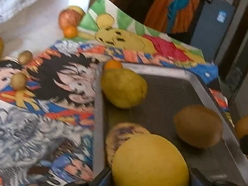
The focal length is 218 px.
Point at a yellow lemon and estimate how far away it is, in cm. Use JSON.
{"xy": [151, 175], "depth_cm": 12.7}
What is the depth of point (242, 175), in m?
0.26
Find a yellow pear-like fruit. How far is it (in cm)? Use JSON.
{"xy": [124, 88], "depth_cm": 28.4}
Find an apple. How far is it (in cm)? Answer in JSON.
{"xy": [68, 18], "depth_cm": 49.1}
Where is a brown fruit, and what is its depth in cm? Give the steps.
Position in the image: (198, 125)
Opposite edges: (195, 104), (202, 149)
Apparent size = sqrt((202 - 195)^2 + (149 - 104)^2) = 46 px
Actual size: about 5.8 cm
Distance = focal length * actual size / apparent size = 218 * 5.8 / 46 = 27.5 cm
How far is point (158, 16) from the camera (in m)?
0.98
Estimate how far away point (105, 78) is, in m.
0.29
